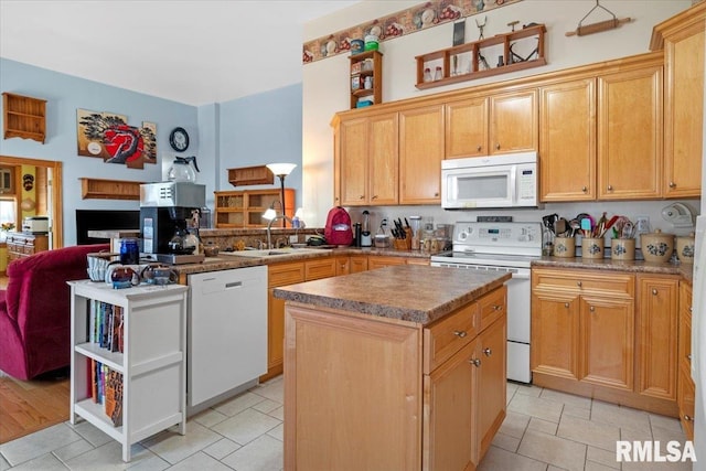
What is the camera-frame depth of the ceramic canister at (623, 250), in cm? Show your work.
Edges: (610, 249), (635, 249)
True span across the line of sight ≈ 16.9 cm
Span in pixels = 635 − 610 = 25 px
Focal length ≈ 400 px
Depth = focal length × true span ÷ span in pixels = 400 × 16.9 ÷ 25 = 270.4 cm
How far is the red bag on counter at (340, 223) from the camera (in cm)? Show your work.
Edges: (338, 206), (338, 246)
True span across the line of sight ≈ 39.7 cm
Span in pixels = 246 − 206 = 40 px
Depth = focal length × true span ÷ span in pixels = 400 × 39.7 ÷ 40 = 397.0 cm
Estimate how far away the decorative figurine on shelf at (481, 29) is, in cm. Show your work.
Edges: (483, 16), (483, 38)
True span across the line of sight ≈ 19.4 cm
Span in pixels = 38 − 16 = 22 px
Depth = focal length × true span ÷ span in pixels = 400 × 19.4 ÷ 22 = 352.7 cm
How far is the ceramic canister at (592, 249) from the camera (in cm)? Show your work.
Edges: (581, 248), (604, 248)
True span across the line of sight ≈ 16.1 cm
Span in pixels = 604 − 581 = 23 px
Depth = focal length × true span ÷ span in pixels = 400 × 16.1 ÷ 23 = 280.0 cm
